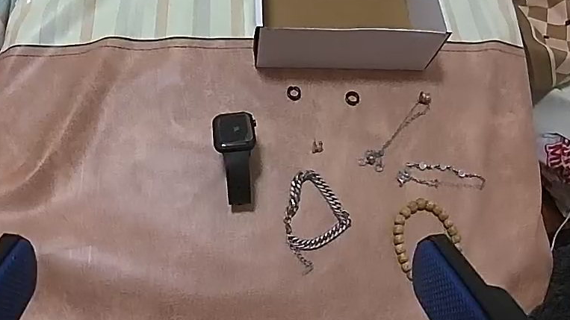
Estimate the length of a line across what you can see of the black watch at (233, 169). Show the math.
Actual span: about 7.8 cm
Endpoints: (233, 113), (233, 206)
Apparent span = 206 - 113 = 93 px
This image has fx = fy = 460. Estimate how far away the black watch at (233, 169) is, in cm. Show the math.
Distance = focal length * actual span / apparent span = 460 * 7.8 / 93 = 38.6 cm
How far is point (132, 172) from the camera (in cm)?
40.4
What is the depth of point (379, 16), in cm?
47.3
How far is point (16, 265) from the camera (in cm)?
10.0
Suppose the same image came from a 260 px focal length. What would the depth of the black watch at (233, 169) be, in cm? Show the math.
Distance = focal length * actual span / apparent span = 260 * 7.8 / 93 = 21.8 cm
